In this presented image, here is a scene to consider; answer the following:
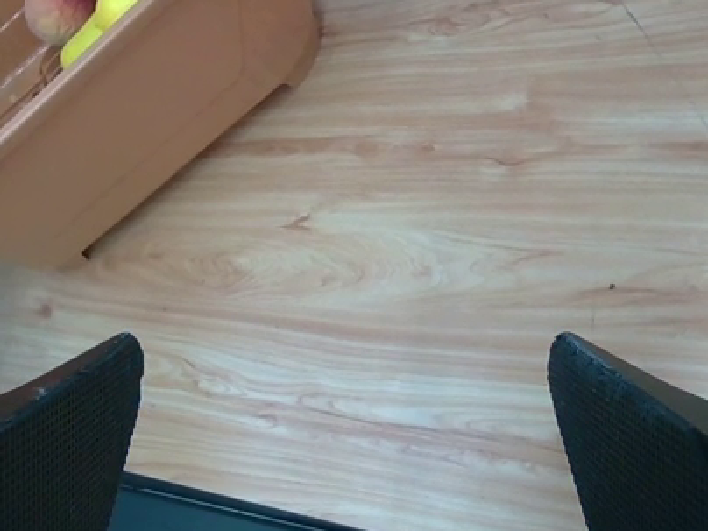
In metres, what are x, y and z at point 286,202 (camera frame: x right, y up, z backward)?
(-0.052, 0.048, -0.520)

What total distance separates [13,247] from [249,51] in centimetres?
23.9

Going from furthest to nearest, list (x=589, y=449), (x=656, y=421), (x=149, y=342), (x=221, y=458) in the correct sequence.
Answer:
(x=149, y=342) → (x=221, y=458) → (x=589, y=449) → (x=656, y=421)

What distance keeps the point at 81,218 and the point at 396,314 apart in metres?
0.27

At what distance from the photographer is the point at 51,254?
55.4 cm

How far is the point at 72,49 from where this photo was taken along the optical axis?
0.56 m

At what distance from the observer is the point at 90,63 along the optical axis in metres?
0.41

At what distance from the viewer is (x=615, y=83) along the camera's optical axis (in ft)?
1.43

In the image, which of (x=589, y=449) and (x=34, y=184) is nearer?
(x=589, y=449)

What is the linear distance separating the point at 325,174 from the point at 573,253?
193 millimetres

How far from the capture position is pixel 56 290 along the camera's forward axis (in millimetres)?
603

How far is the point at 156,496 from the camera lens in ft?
1.64

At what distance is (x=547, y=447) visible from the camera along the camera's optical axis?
0.40 m

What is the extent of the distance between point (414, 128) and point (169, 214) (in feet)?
0.72

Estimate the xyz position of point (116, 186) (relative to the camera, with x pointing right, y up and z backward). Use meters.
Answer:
(-0.183, 0.061, -0.520)

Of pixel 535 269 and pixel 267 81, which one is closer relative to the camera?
pixel 535 269

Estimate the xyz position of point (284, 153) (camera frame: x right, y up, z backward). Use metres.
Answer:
(-0.054, 0.088, -0.533)

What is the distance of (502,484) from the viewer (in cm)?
40.3

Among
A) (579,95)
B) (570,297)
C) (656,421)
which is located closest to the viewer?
(656,421)

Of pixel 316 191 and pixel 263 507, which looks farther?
pixel 316 191

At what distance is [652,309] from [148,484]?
0.37m

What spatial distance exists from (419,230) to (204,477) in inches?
9.27

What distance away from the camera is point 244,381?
1.629ft
